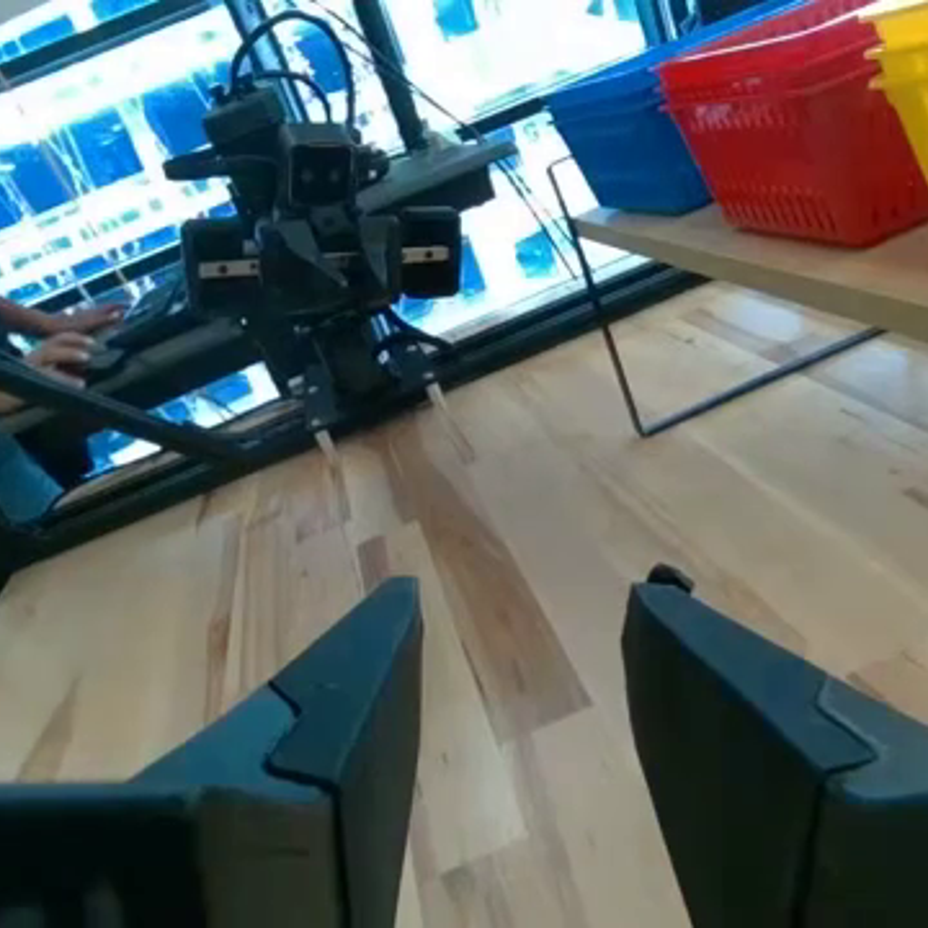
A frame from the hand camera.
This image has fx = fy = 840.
claw alignment to the red basket at (784, 117): 9.8cm to the right, 6.7cm up
gripper-frame in-plane fingertip move to the blue basket at (619, 132): 7.5cm to the right, 6.5cm up
camera-to-red basket at (784, 117) distance: 27.0cm
the blue basket at (619, 132) offset from fingertips along pointing direction: 36.0cm
